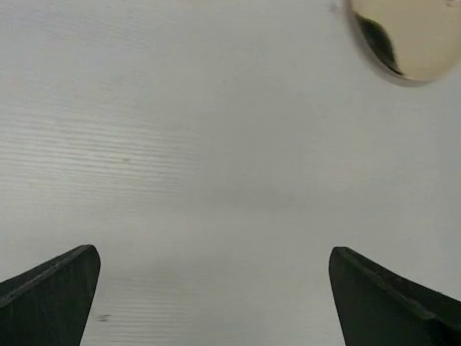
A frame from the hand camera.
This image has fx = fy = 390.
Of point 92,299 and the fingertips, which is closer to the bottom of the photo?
Point 92,299 is nearer the bottom of the photo than the fingertips.

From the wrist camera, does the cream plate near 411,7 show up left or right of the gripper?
Going by the photo, right.

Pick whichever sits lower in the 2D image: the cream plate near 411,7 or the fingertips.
In the 2D image, the fingertips appear lower than the cream plate near 411,7.

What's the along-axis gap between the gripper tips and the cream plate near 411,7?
Around 33.9 cm forward.

